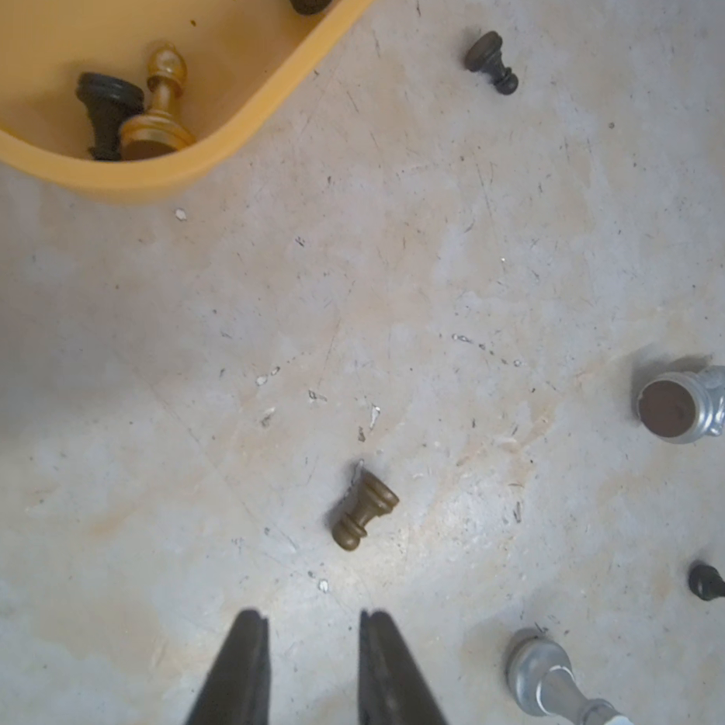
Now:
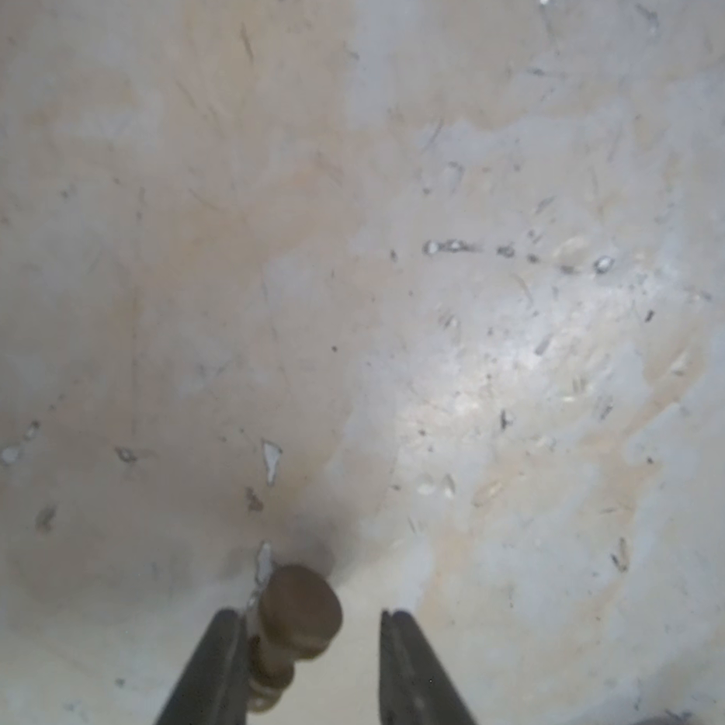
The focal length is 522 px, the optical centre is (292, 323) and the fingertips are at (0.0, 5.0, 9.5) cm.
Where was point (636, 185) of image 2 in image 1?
[530, 334]
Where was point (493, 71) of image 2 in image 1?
[484, 278]
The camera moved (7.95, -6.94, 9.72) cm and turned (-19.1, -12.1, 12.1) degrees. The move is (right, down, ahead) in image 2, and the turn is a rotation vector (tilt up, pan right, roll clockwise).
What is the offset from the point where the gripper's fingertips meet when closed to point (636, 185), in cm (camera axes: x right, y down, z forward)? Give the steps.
In image 1: (530, 334)
Lens distortion: small
Without the rotation = (530, 334) rotated by (19.1, 12.1, -12.1) degrees = (680, 67)
Parallax in y = 67 - 185 = -118 px
Pixels from centre = 67 - 323 = -256 px
Depth = (focal length * move down - pixels from centre * move ahead) / parallax = (522 * (-6.94) - (-256) * 9.72) / (-118) = (-3622.68 - (-2488.32)) / (-118) = -1134.36 / (-118) = 9.6 cm
Right of the camera = (x - centre x) * depth / focal length = (636 - 292) * 9.6 / 522 = 6.3 cm
Down from the camera = (y - centre y) * depth / focal length = (185 - 323) * 9.6 / 522 = -2.5 cm
Offset = (right, down, depth) - fingertips = (6.3, -2.5, 9.6) - (0.0, 5.0, 9.5) = (6.3, -7.5, 0.1) cm
Between the fingers? no
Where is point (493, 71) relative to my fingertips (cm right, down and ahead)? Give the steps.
In image 1: (484, 278)
Lens distortion: small
Without the rotation = (484, 278) rotated by (19.1, 12.1, -12.1) degrees = (615, 10)
Parallax in x = 615 - 493 = 122 px
Pixels from centre = 615 - 292 = 323 px
Depth = (focal length * move right - pixels from centre * move ahead) / parallax = (522 * 7.95 - 323 * 9.72) / 122 = (4149.9 - 3139.56) / 122 = 1010.34 / 122 = 8.3 cm
Right of the camera ~ 3.2 cm
Down from the camera ~ -3.8 cm
Offset = (right, down, depth) - fingertips = (3.2, -3.8, 8.3) - (0.0, 5.0, 9.5) = (3.2, -8.8, -1.2) cm
Between the fingers? no
